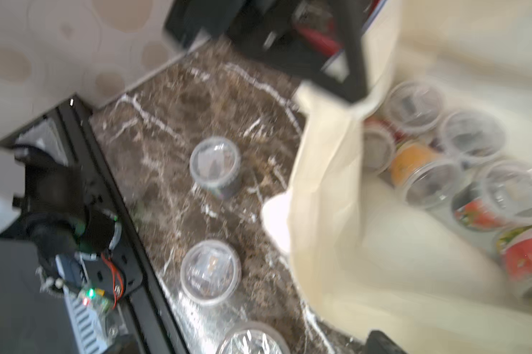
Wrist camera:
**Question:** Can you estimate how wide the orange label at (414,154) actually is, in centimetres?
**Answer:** 3.0 centimetres.

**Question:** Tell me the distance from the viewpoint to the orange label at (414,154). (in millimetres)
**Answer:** 284 millimetres.

